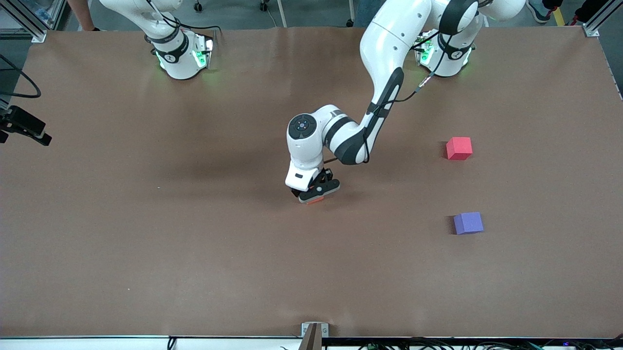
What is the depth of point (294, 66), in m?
1.297
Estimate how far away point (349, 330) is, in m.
0.958
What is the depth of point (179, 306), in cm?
99.3
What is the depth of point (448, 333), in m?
0.953
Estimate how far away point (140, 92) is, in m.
1.273
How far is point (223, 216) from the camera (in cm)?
109.5
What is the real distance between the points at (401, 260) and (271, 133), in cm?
63.9
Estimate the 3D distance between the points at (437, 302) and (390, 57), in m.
0.739
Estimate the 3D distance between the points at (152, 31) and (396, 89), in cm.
84.3
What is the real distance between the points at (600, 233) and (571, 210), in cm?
10.2
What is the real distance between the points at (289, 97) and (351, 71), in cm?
27.2
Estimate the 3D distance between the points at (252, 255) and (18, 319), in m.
0.730
